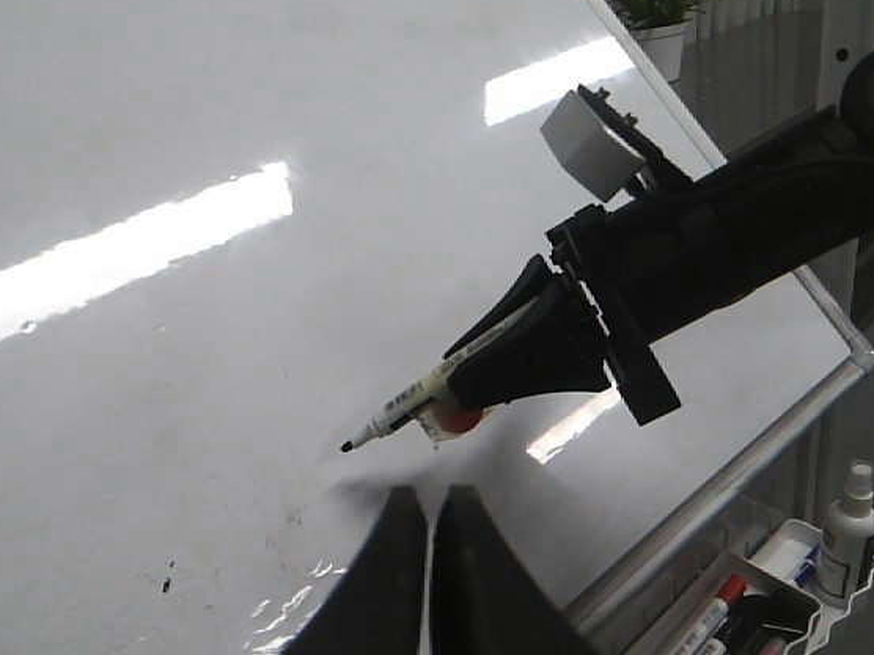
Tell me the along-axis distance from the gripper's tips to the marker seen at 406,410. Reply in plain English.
Around 236 mm forward.

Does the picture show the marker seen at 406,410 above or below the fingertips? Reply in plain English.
In the picture, the marker seen at 406,410 is above the fingertips.

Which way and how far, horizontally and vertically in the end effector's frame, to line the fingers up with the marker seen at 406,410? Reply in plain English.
The gripper should go 8 mm left and 98 mm down.

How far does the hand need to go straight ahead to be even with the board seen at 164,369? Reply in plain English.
Something like 260 mm.

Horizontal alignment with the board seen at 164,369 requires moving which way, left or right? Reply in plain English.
Left, as far as I can tell.

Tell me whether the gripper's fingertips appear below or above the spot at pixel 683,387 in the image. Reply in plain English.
The gripper's fingertips appear below the spot at pixel 683,387 in the image.

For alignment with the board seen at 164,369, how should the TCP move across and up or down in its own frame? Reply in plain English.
To center the board seen at 164,369 on the tool axis, the gripper moves 129 mm left and 87 mm down.

